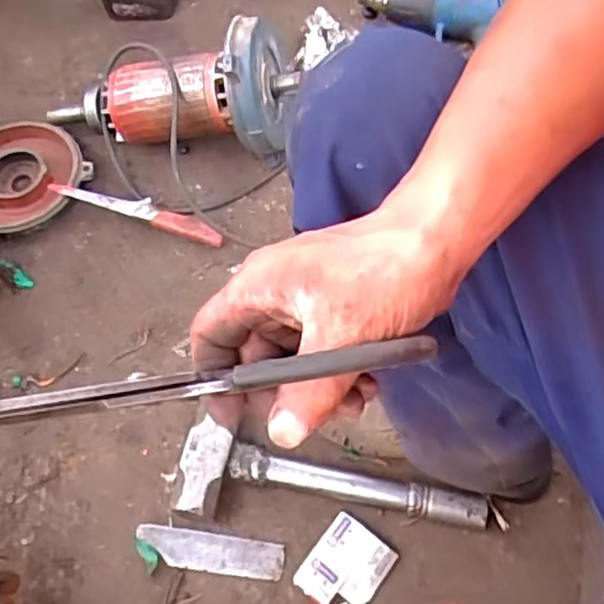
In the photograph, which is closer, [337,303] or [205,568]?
[337,303]

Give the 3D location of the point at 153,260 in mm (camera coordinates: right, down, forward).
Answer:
(-192, -54, 869)

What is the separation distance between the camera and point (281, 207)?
2.976 ft

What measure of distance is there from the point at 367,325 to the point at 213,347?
7.7cm

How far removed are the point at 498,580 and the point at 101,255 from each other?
1.944 feet

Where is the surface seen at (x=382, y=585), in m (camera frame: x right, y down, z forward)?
(0.079, 0.278, 0.690)

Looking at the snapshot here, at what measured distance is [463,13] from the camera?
93.5cm

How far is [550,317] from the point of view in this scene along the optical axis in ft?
1.34

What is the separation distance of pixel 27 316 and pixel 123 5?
523 mm

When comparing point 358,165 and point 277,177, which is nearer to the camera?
point 358,165

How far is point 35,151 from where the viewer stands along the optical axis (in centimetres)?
93.5

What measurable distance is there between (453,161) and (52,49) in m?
1.02

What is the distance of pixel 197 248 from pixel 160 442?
24.6 centimetres

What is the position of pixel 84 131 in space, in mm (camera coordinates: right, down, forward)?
(-315, -247, 955)

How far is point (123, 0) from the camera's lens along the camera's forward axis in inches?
40.15

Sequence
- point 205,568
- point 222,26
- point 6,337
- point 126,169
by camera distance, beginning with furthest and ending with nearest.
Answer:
point 222,26 → point 126,169 → point 6,337 → point 205,568

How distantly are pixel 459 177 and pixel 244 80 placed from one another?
1.827 feet

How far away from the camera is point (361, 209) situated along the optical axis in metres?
0.39

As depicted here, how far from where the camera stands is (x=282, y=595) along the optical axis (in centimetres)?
69.2

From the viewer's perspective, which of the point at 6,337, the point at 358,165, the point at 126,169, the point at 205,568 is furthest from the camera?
the point at 126,169

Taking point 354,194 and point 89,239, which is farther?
point 89,239

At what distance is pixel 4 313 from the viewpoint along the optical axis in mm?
847

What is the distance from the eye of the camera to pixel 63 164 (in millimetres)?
943
